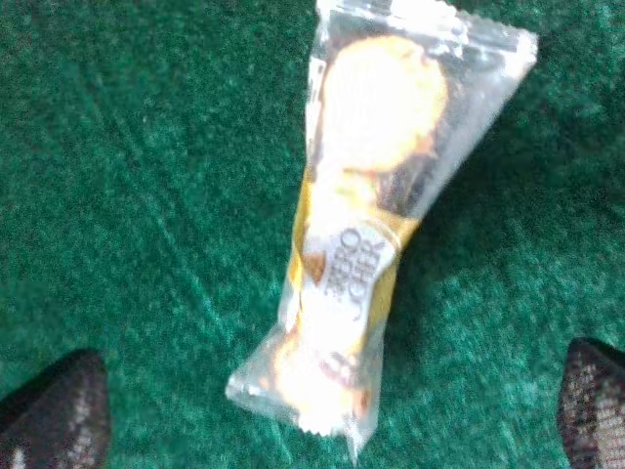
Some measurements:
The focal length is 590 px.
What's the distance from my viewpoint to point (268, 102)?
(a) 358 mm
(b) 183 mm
(b)
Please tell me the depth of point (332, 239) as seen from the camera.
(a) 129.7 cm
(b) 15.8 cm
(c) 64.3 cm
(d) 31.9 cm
(b)
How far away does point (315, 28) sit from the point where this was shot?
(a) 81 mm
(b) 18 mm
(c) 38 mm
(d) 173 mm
(d)
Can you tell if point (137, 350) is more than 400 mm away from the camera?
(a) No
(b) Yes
(a)
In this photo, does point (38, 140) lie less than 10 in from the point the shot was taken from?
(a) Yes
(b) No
(a)
